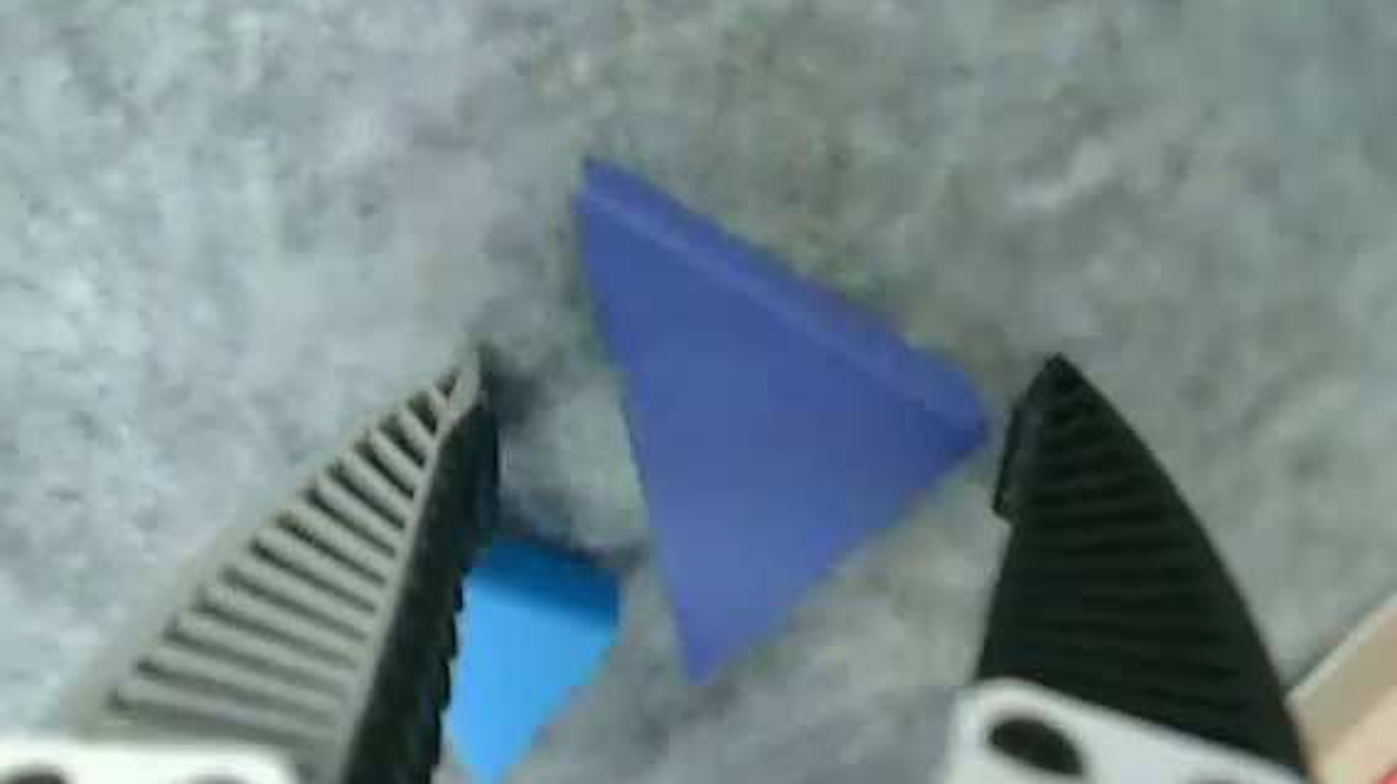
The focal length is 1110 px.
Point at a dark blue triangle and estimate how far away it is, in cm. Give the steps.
Pixel: (771, 463)
Edges: (625, 424), (920, 349)
Apparent span = sqrt((920 - 625)^2 + (424 - 349)^2) = 304 px
Physical span ≈ 2.9 cm
Distance = focal length * physical span / apparent span = 1110 * 2.9 / 304 = 10.6 cm
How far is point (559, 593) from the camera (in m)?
0.115
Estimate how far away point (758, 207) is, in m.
0.099
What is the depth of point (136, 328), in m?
0.104
